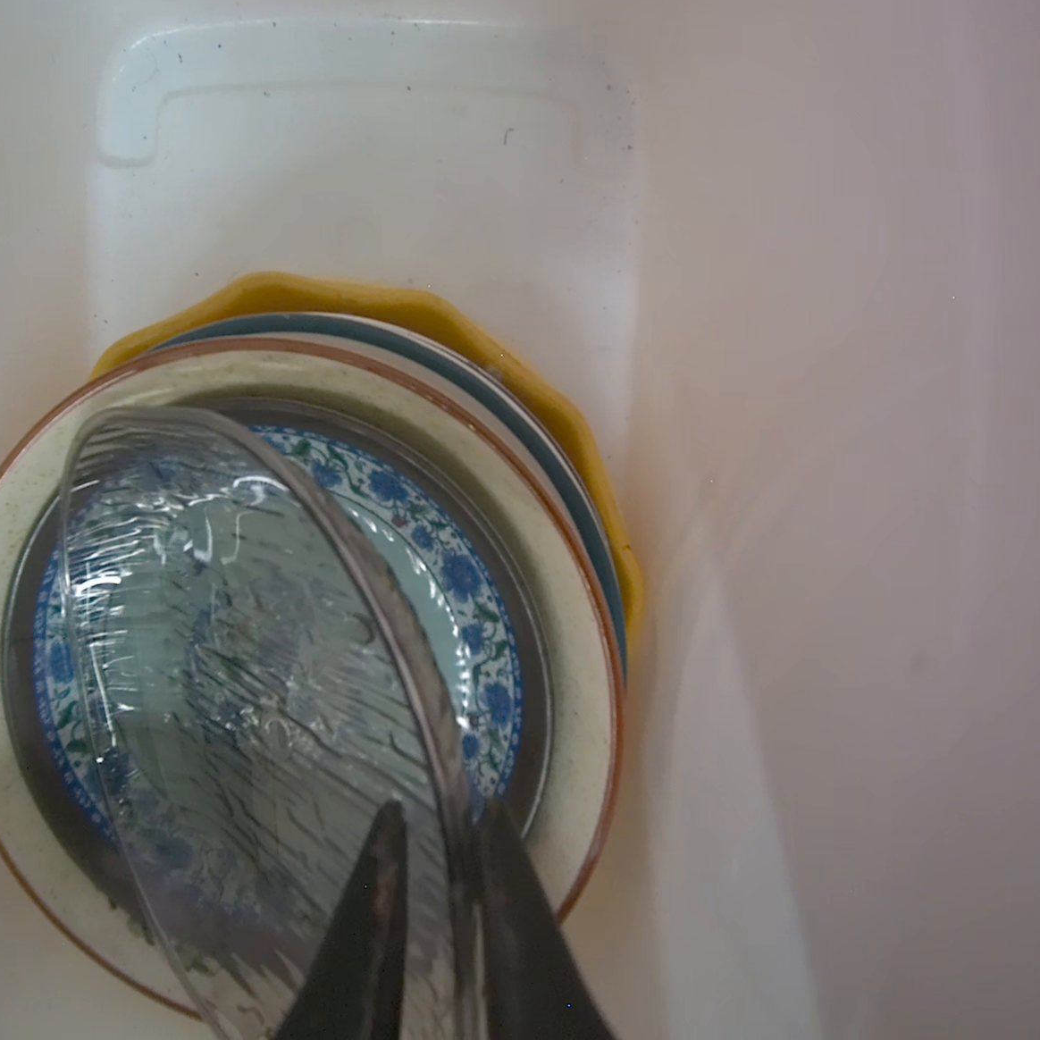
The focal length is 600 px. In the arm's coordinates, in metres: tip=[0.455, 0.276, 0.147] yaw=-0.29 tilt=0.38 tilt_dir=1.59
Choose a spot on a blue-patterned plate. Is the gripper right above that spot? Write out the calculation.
Blue-patterned plate: at (457, 564)
Where the gripper would land: (463, 660)
Error right in the image ≈ -0.001 m
Error up in the image ≈ 0.026 m
Image right, in the arm's axes = (cos(yaw), sin(yaw)) = (cos(-0.29), sin(-0.29)) = (0.958, -0.286)
Image up, in the arm's axes = (-sin(yaw), cos(yaw)) = (0.286, 0.958)
Move = error right · image right + error up · image up = -0.001 · (0.958, -0.286) + 0.026 · (0.286, 0.958) = (0.006, 0.025) m
Target = tip + move = (0.455, 0.276) + (0.006, 0.025) = (0.461, 0.301) m
Length of the move = √(0.006² + 0.025²) = 0.026 m
Lined up (within 0.02 m)? 0.026 ≥ 0.02, so no
